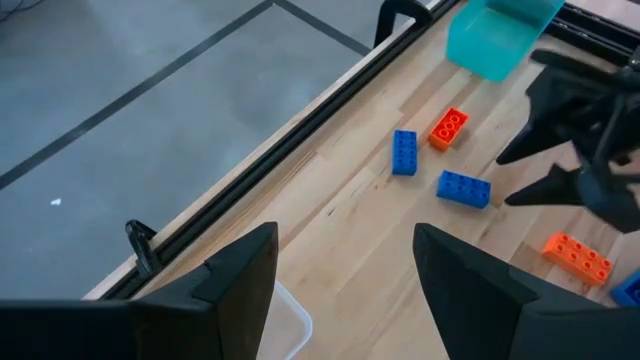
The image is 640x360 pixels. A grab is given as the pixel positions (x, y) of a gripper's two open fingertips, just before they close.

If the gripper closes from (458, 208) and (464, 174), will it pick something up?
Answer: Yes

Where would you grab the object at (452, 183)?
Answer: [[433, 178], [491, 202]]

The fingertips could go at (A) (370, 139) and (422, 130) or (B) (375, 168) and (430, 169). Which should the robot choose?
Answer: B

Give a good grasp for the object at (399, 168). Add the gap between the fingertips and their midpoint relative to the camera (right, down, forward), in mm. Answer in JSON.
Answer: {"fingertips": [[384, 153], [421, 156]], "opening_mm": 54, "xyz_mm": [117, -41, 467]}

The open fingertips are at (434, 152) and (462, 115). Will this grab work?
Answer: Yes

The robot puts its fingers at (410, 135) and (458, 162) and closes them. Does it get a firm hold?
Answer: No

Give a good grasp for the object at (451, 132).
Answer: [[430, 123], [462, 141]]

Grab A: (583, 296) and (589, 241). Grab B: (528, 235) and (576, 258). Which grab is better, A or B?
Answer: A

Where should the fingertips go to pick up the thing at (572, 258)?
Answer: [[544, 276], [593, 239]]

